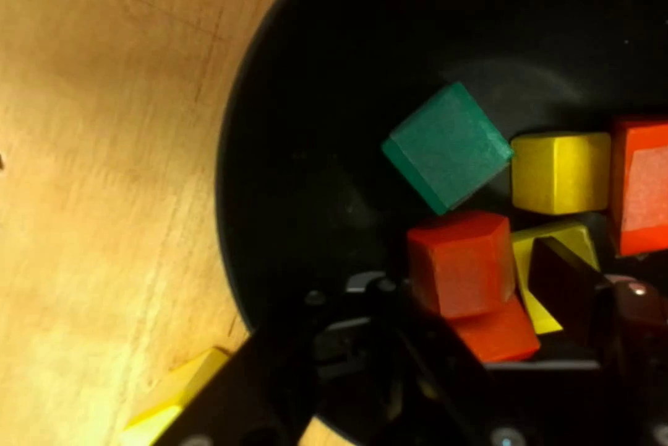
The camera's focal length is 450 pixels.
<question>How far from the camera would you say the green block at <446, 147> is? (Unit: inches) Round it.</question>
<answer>Around 6 in</answer>
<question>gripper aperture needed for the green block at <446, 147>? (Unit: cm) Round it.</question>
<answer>Around 3 cm</answer>
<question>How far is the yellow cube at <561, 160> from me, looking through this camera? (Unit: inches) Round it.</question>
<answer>Around 6 in</answer>
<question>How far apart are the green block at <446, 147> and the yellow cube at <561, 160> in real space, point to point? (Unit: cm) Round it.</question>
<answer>Around 4 cm</answer>
